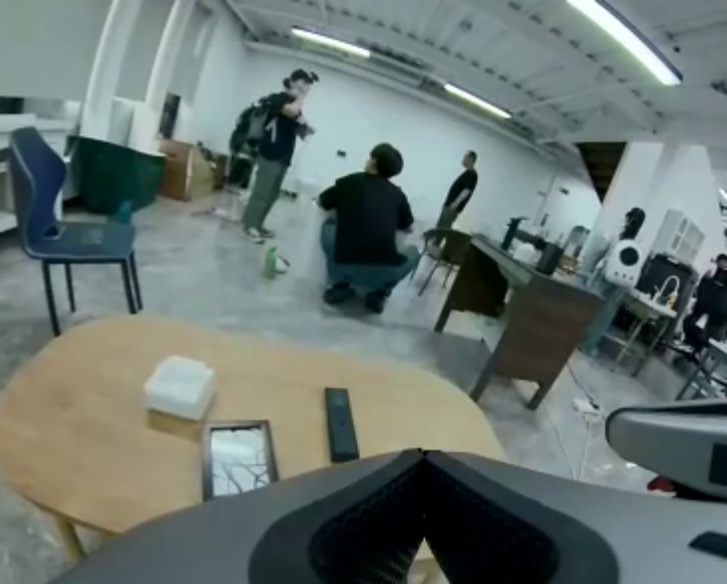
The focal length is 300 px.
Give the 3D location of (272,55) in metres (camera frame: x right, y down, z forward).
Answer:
(-1.677, -3.986, 4.387)

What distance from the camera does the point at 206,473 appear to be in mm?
382

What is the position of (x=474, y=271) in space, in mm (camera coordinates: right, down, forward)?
(709, -139, 1845)

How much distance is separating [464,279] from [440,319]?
0.346 metres

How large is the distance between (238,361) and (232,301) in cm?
127.2

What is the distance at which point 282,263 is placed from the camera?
2.323 m

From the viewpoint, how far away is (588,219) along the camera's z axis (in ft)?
14.584

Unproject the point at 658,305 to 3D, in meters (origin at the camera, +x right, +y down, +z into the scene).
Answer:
(2.651, 0.106, 1.949)

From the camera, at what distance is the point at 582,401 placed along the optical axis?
5.176 ft

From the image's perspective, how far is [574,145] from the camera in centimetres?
412.1

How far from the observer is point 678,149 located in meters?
2.012

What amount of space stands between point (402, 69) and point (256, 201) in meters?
3.545

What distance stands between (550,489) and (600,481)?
64.23 inches

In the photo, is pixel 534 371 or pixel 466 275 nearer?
pixel 534 371

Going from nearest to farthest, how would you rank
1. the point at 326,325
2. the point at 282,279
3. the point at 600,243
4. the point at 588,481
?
the point at 588,481 < the point at 326,325 < the point at 282,279 < the point at 600,243

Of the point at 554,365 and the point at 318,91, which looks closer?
the point at 554,365

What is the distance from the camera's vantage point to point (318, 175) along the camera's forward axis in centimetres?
510.9

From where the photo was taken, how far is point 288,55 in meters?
4.364

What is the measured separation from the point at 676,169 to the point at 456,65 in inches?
125.85

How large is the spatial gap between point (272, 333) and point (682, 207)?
5.181 meters

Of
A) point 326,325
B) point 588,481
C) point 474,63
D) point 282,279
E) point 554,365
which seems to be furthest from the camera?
point 474,63

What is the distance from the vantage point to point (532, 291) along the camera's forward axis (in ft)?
3.793

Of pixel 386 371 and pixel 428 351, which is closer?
pixel 386 371
